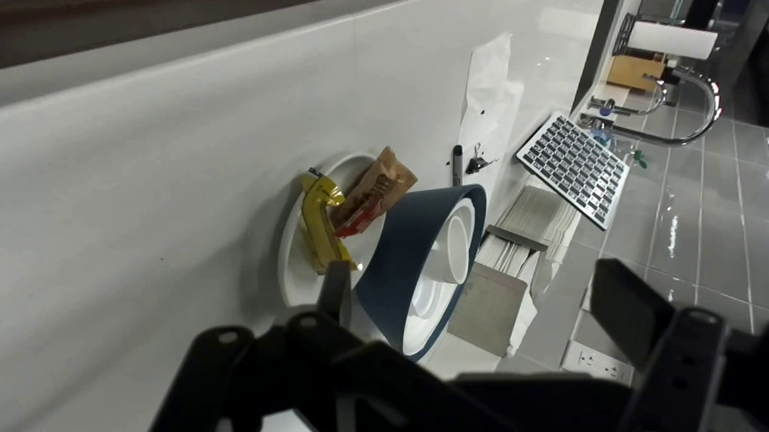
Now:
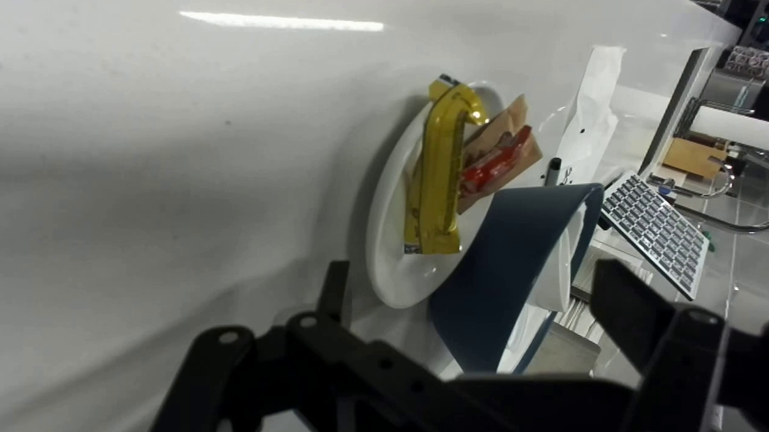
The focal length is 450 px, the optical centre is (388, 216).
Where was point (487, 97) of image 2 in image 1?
[353, 163]
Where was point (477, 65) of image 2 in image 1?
[350, 129]
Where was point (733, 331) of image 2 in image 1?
on the gripper
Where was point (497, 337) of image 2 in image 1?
[401, 317]
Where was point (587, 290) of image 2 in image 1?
[520, 231]
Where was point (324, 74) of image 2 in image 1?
[221, 200]
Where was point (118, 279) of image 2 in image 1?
[115, 363]
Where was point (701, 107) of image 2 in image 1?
[636, 23]
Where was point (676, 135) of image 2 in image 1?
[615, 53]
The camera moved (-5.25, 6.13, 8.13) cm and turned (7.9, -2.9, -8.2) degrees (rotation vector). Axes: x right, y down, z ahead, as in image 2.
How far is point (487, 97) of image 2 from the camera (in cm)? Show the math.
In image 1: (353, 163)
Lens distortion: small
Corrected for the turn = (353, 163) rotated by (-7.9, 2.9, 8.2) degrees = (379, 222)
Parallax in y = 222 − 97 = 125 px
Pixels from centre = 222 − 216 = 6 px
Depth = (focal length × move down − pixels from centre × move ahead) / parallax = (450 × 6.13 − 6 × 8.13) / 125 = (2758.5 − 48.78) / 125 = 2709.72 / 125 = 21.7 cm
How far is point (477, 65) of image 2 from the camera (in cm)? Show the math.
In image 1: (350, 129)
Lens distortion: small
Corrected for the turn = (350, 129) rotated by (-7.9, 2.9, 8.2) degrees = (381, 189)
Parallax in y = 189 − 65 = 124 px
Pixels from centre = 189 − 216 = -27 px
Depth = (focal length × move down − pixels from centre × move ahead) / parallax = (450 × 6.13 − (-27) × 8.13) / 124 = (2758.5 − (-219.51)) / 124 = 2978.01 / 124 = 24.0 cm
